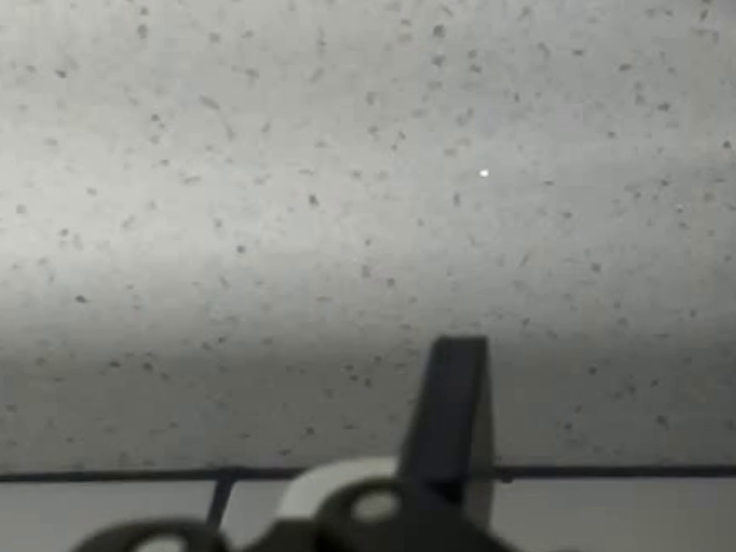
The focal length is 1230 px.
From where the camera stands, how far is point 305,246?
31.6 centimetres

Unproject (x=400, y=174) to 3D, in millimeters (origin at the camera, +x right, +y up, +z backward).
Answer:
(8, 24, -296)

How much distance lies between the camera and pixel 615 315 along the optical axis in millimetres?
317

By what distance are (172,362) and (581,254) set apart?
0.12 meters

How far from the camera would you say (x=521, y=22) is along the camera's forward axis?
264 millimetres

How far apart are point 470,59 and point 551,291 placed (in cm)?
7.2

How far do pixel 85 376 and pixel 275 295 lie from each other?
6.5cm

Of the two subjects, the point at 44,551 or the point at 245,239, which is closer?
the point at 245,239

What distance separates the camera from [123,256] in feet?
1.07

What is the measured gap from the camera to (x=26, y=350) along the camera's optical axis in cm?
35.5

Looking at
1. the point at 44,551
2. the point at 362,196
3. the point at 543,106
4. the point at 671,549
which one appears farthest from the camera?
the point at 44,551

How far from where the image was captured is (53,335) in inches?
13.76

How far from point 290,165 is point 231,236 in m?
0.03

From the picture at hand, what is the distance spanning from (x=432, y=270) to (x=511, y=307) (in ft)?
0.08

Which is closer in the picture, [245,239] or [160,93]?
[160,93]

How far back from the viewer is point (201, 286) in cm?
33.1

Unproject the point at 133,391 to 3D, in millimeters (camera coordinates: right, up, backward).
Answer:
(-63, -32, -360)

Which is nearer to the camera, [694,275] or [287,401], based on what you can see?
[694,275]

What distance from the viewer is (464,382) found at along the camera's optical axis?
0.14 metres

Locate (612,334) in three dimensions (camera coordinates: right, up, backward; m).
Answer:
(0.065, -0.016, -0.322)

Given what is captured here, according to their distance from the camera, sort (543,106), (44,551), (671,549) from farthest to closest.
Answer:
(44,551), (671,549), (543,106)

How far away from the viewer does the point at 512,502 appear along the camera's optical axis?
0.36 m

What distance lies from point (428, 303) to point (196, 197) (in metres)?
0.06
